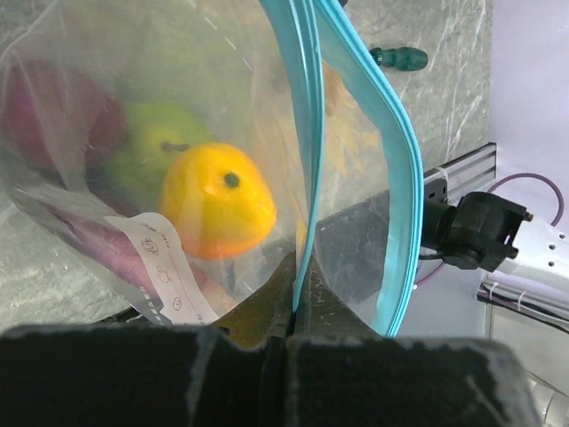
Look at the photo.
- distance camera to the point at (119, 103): 10.8in
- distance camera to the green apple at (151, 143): 10.8in
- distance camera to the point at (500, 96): 24.8in
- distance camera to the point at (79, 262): 11.1in
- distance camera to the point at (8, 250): 10.1in
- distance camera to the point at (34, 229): 10.3in
